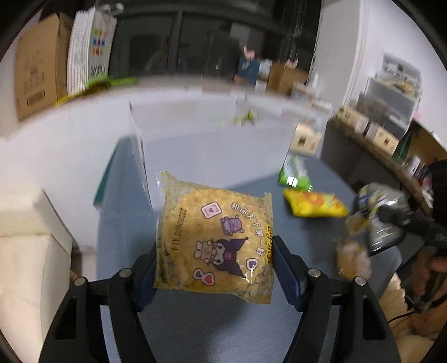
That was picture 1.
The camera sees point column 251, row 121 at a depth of 329 millimeters.
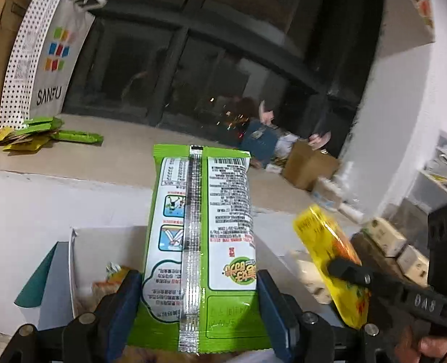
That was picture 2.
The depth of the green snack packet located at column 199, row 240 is 120 millimeters.
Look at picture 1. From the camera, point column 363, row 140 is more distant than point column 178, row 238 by 403 millimeters.
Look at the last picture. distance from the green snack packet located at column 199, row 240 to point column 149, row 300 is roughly 43 millimeters
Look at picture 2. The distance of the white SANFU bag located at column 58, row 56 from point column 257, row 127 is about 778 millimeters.
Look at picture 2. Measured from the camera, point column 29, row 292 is 317 millimeters away.
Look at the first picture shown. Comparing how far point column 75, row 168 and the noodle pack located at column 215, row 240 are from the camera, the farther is point column 75, row 168.
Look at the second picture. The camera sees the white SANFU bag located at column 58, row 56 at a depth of 463 millimeters.
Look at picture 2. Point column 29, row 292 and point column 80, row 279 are 264 millimeters apart.
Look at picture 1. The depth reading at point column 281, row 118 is 330 millimeters.
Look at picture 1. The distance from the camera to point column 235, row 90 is 492 millimeters.
